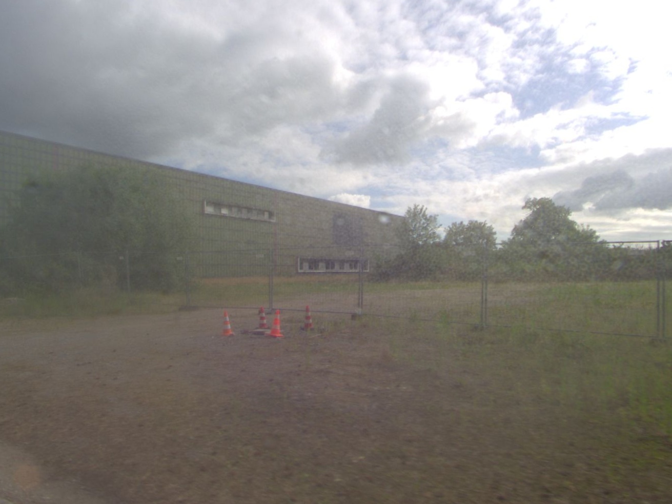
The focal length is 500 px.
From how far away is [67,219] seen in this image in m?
23.4

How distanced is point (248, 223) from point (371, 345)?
152 ft

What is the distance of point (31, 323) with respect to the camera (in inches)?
540

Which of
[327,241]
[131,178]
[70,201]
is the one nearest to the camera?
[70,201]

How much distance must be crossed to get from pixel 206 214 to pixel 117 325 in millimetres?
37263

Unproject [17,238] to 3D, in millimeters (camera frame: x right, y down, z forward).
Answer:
(-14736, -577, 23517)

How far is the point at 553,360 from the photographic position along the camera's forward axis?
26.9ft

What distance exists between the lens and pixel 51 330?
40.3 feet

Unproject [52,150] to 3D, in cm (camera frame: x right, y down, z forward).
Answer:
(-2066, -708, 3715)

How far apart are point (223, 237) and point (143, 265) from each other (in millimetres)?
26044

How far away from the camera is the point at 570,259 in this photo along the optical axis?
200 ft

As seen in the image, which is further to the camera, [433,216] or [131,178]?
[433,216]

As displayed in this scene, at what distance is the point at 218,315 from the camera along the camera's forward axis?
15.2 m

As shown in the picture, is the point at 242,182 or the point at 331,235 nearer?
the point at 242,182

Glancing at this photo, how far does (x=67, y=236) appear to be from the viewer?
2524cm

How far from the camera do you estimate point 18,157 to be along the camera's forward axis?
3510 cm

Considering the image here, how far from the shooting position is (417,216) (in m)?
53.5

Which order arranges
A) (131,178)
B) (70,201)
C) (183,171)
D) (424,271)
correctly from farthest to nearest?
1. (424,271)
2. (183,171)
3. (131,178)
4. (70,201)

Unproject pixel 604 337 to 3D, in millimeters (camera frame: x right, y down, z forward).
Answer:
(5233, 1605, 9694)

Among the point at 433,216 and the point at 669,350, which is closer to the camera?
the point at 669,350

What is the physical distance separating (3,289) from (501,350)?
1954 cm

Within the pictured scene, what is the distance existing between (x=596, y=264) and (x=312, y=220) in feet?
114

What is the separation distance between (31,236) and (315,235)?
41716 mm
